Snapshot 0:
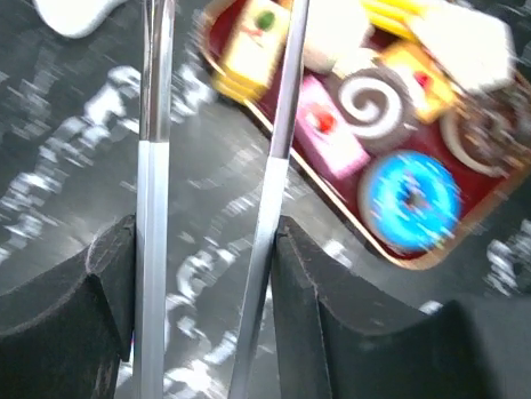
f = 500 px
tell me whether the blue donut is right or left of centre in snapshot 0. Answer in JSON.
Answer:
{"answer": "right"}
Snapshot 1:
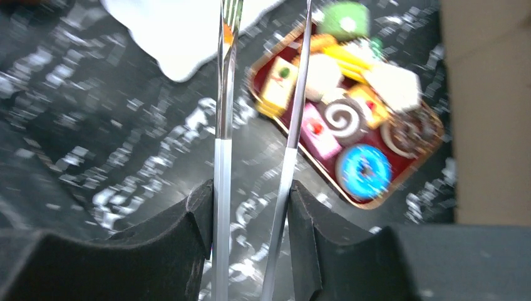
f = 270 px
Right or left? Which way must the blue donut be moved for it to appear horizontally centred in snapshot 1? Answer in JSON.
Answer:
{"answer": "left"}
